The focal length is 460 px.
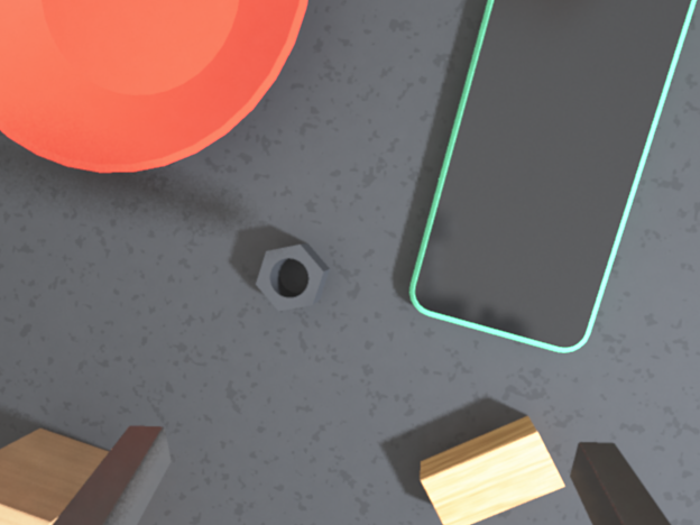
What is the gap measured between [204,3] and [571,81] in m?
0.155

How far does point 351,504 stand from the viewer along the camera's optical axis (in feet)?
0.691

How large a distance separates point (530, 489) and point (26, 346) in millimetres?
239

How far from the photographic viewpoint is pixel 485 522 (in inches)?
7.93

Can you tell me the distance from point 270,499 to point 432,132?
0.595 ft

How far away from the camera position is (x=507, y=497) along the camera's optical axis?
18.3 centimetres

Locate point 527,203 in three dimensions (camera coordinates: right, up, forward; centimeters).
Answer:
(7.1, 2.3, 18.1)

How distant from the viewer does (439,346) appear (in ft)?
0.652

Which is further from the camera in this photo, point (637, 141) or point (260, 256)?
point (260, 256)

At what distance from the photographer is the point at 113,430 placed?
0.227 metres

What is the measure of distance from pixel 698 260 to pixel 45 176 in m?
0.288

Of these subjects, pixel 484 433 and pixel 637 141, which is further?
pixel 484 433

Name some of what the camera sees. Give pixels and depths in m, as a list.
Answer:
- cube (15, 486): 0.192 m
- nut (276, 285): 0.200 m
- block (489, 475): 0.184 m
- phone (546, 160): 0.179 m

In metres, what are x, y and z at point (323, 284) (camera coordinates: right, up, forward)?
(-0.011, -0.010, 0.201)

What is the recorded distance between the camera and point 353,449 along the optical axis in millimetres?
208

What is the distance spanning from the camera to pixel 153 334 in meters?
0.220

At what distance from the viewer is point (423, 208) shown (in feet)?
0.642

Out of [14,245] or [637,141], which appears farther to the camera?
[14,245]
